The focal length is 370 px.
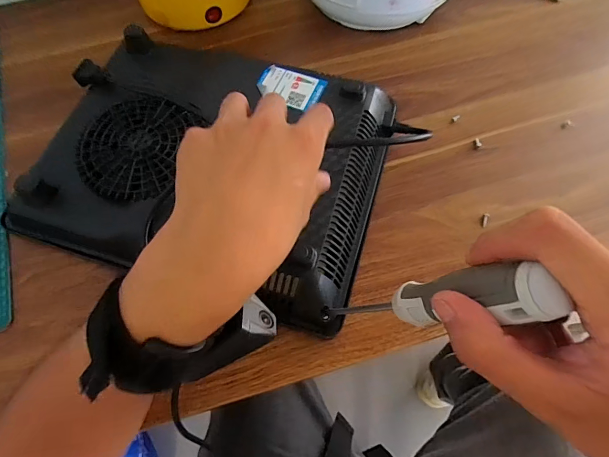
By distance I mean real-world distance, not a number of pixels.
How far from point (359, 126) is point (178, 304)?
26.1 cm

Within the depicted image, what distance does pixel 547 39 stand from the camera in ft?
1.66

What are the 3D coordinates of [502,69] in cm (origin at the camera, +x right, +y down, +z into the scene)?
(24.1, -19.6, 47.6)

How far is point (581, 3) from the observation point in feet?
1.74

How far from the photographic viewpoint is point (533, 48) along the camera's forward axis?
49.5 centimetres

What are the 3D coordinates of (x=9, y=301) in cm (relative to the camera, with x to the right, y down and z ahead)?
(-27.6, 6.9, 31.9)

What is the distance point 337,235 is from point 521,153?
0.24 metres

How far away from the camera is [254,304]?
21.9 cm

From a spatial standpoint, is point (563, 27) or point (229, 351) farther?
point (563, 27)

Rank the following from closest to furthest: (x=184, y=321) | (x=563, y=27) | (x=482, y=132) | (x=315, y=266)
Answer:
1. (x=184, y=321)
2. (x=315, y=266)
3. (x=482, y=132)
4. (x=563, y=27)

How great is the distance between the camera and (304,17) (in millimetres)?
503

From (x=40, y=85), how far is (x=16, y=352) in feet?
1.07

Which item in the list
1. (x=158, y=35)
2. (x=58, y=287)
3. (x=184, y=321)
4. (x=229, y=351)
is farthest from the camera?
(x=158, y=35)

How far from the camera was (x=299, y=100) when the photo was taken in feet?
1.20

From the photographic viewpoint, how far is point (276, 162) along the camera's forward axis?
7.34 inches

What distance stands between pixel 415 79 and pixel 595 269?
0.38 m

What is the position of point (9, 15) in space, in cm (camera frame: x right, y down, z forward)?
(-44.9, -32.5, 51.9)

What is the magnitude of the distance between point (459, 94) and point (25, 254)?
0.50 meters

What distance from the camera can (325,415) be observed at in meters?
0.49

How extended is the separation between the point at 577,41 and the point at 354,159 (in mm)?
383

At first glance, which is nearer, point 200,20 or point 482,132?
point 482,132

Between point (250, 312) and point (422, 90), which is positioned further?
point (422, 90)

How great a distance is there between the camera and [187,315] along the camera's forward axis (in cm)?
16.1
